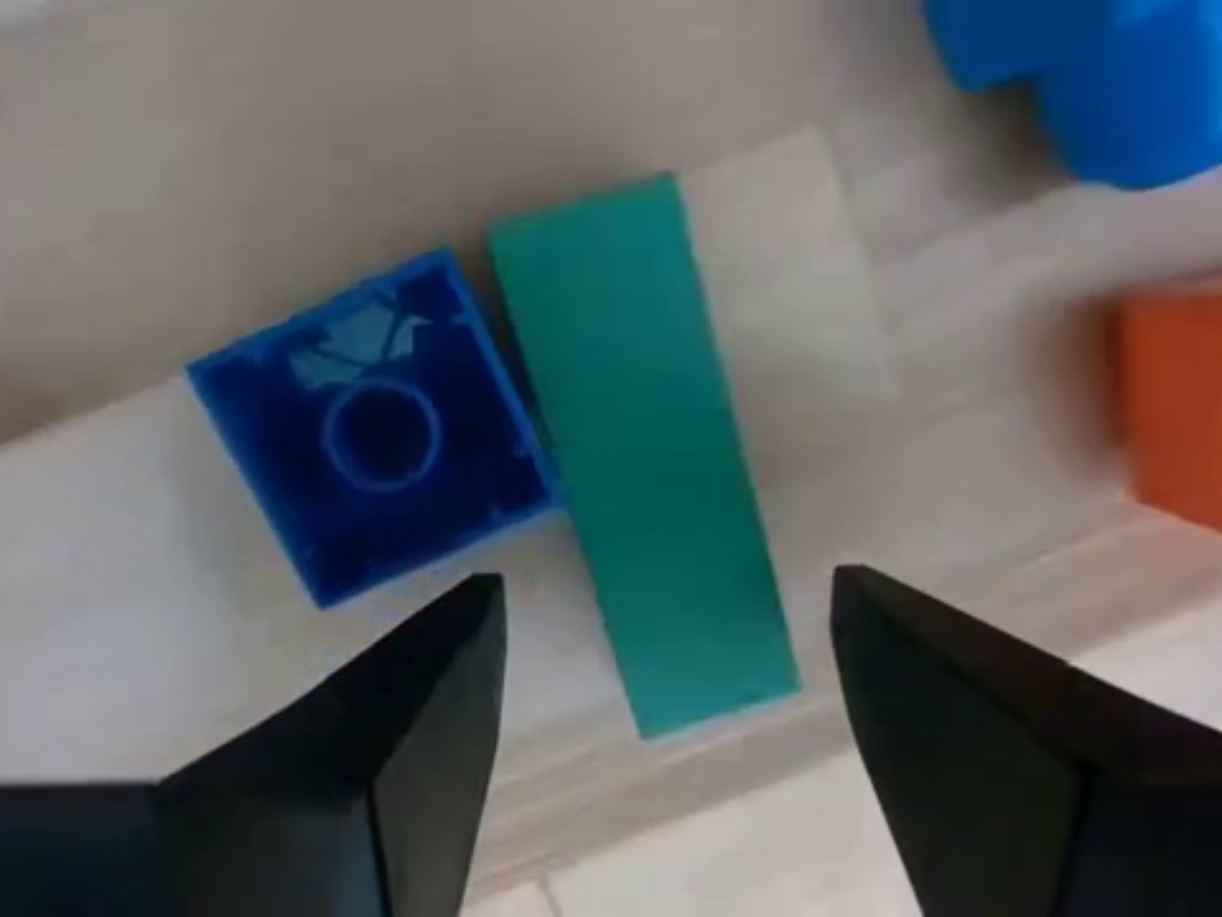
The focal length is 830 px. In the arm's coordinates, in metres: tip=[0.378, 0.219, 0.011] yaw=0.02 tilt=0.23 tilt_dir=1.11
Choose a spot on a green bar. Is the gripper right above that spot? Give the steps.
Green bar: pixel (637, 459)
Going straight down, the gripper lands at: (658, 602)
Error right in the image ≈ -0.004 m
Error up in the image ≈ 0.020 m
Image right, in the arm's axes = (cos(yaw), sin(yaw)) = (cos(0.02), sin(0.02)) = (1.000, 0.020)
Image up, in the arm's axes = (-sin(yaw), cos(yaw)) = (-0.020, 1.000)
Move = error right × image right + error up × image up = -0.004 × (1.000, 0.020) + 0.020 × (-0.020, 1.000) = (-0.004, 0.020) m
Goal = tip + move = (0.378, 0.219) + (-0.004, 0.020) = (0.374, 0.239) m
Length of the move = √((-0.004)² + 0.020²) = 0.02040 m
Lined up (within 0.02 m)? 0.02040 ≥ 0.02, so no
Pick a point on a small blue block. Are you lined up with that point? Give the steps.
Small blue block: pixel (372, 447)
Going straight down, the gripper lands at: (658, 602)
Error right in the image ≈ -0.037 m
Error up in the image ≈ 0.021 m
Image right, in the arm's axes = (cos(yaw), sin(yaw)) = (cos(0.02), sin(0.02)) = (1.000, 0.020)
Image up, in the arm's axes = (-sin(yaw), cos(yaw)) = (-0.020, 1.000)
Move = error right × image right + error up × image up = -0.037 × (1.000, 0.020) + 0.021 × (-0.020, 1.000) = (-0.037, 0.020) m
Goal = tip + move = (0.378, 0.219) + (-0.037, 0.020) = (0.341, 0.239) m
Length of the move = √((-0.037)² + 0.020²) = 0.042 m
Lined up (within 0.02 m)? 0.042 ≥ 0.02, so no
